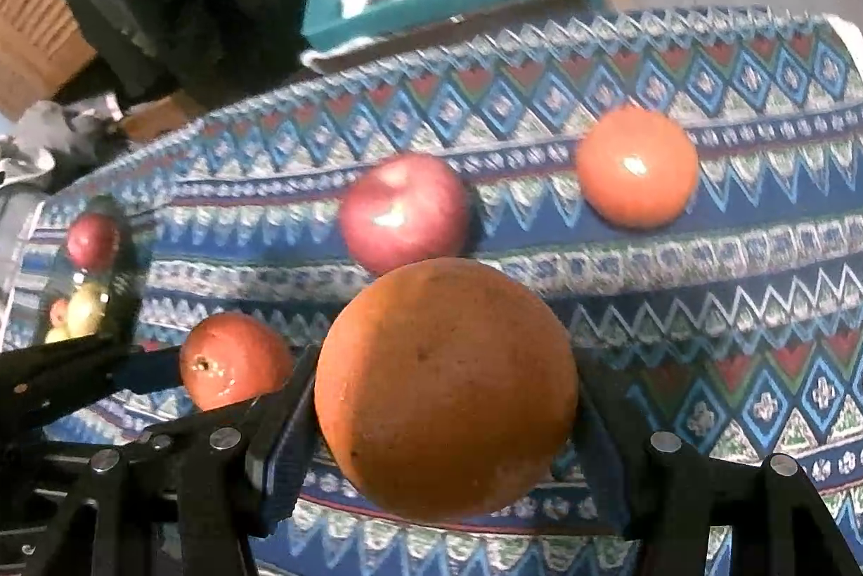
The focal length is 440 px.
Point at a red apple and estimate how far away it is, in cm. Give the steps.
Position in the image: (405, 212)
Edge pixels: (340, 228), (467, 195)
Size in pixels = √((467 − 340)² + (228 − 195)²) = 131 px
Physical size ≈ 6.9 cm
Depth = focal length × physical size ÷ size in pixels = 440 × 6.9 ÷ 131 = 23.2 cm
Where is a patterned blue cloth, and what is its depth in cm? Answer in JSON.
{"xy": [771, 319], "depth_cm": 17.9}
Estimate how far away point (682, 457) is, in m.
0.066
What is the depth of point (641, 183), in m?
0.192
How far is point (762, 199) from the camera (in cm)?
20.5
